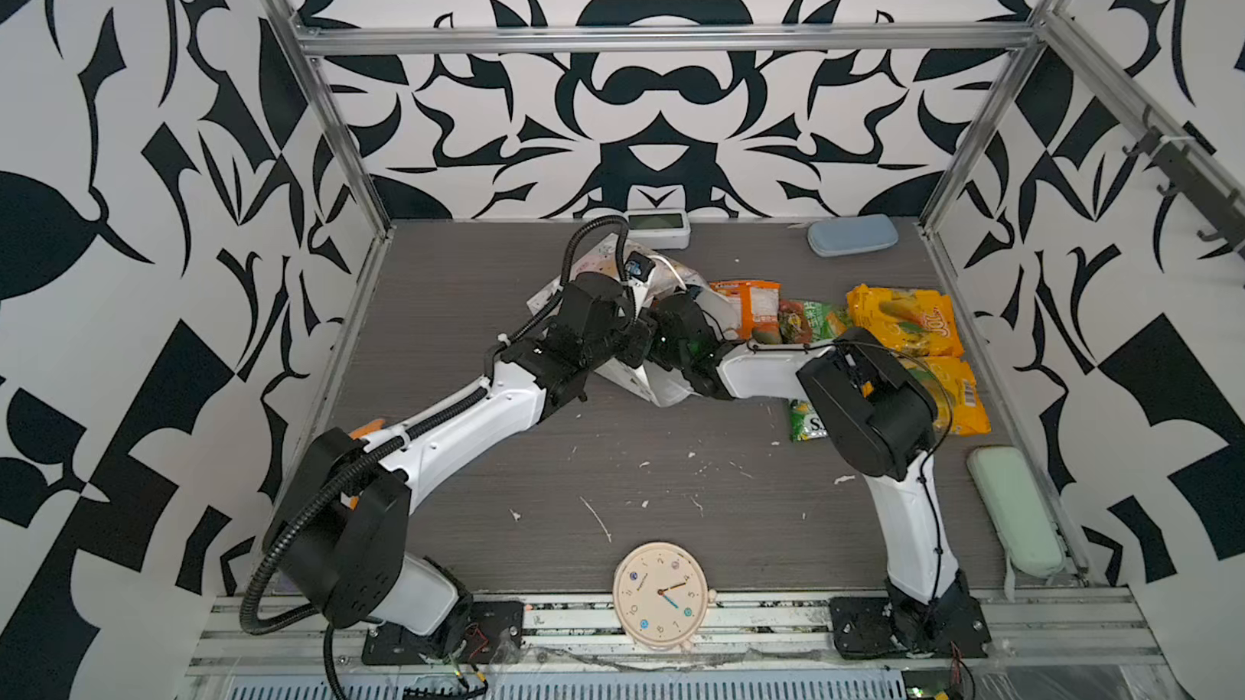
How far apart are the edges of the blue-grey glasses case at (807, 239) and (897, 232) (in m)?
0.19
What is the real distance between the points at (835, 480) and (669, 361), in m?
0.31
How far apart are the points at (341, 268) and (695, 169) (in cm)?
72.9
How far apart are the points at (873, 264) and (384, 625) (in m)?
1.04
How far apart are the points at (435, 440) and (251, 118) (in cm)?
67.8
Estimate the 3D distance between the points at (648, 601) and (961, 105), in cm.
98.8
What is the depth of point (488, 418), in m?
0.54
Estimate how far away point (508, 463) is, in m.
0.91
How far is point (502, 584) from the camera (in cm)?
80.2
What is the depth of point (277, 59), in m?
0.95
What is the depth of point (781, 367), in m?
0.65
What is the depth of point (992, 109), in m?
1.04
